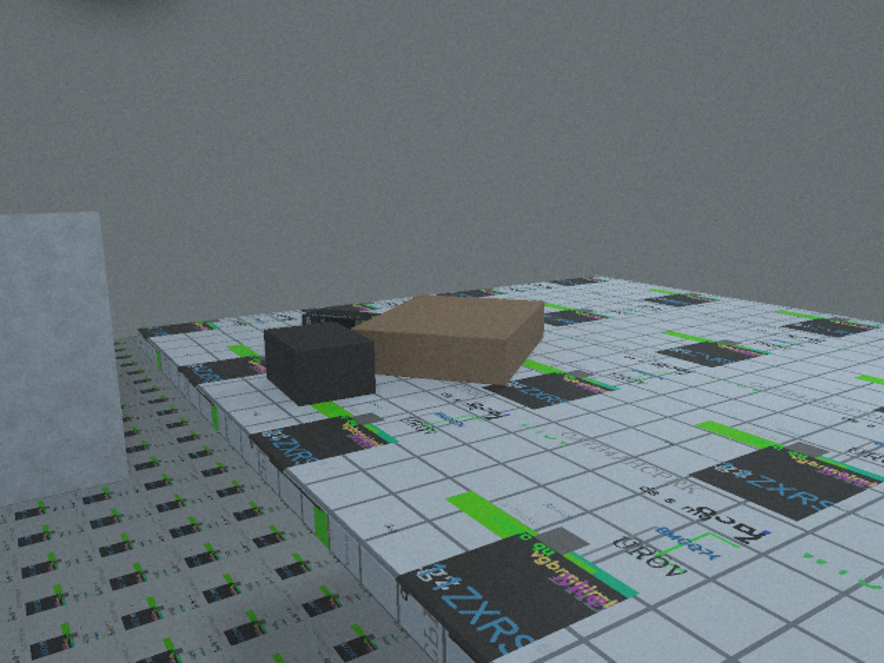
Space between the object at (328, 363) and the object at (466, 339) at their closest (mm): 8 millimetres
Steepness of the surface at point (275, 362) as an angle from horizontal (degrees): 90 deg
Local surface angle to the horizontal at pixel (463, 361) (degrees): 90 deg
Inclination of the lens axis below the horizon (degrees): 13 deg
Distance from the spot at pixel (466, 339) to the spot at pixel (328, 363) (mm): 146 millimetres
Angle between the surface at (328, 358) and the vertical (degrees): 0 deg
